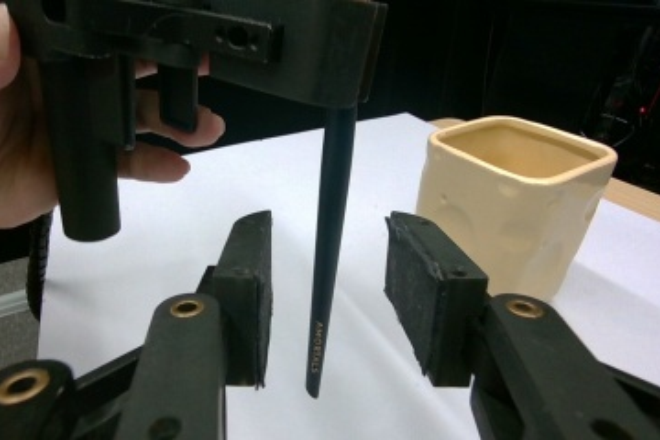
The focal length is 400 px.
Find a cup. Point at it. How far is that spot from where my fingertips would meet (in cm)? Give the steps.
Where the fingertips would meet: at (327, 242), depth ≈ 11.2 cm
Cup: at (547, 164), depth ≈ 25.2 cm
Ahead = object depth - fingertip depth = 25.2 - 11.2 = 14.0 cm
Right of the fingertips ≈ 15.1 cm
Down from the fingertips ≈ -4.2 cm
Distance = sqrt(ahead^2 + right^2 + down^2) = sqrt(14.0^2 + 15.1^2 + (-4.2)^2) = 21.0 cm
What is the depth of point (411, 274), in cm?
8.7
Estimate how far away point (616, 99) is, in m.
1.539
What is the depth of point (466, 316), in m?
0.075
